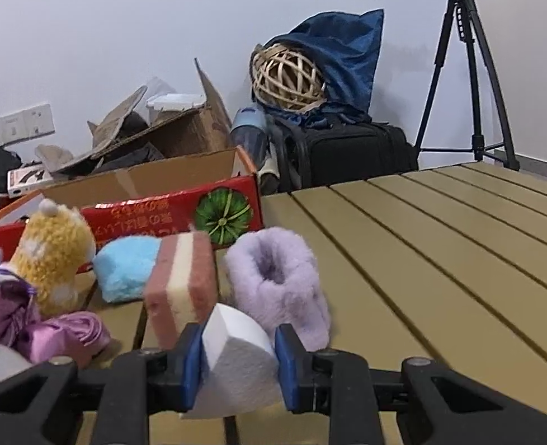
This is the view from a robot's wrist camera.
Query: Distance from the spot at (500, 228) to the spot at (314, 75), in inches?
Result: 28.0 inches
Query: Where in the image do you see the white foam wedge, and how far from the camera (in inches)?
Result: (236, 369), 4.6 inches
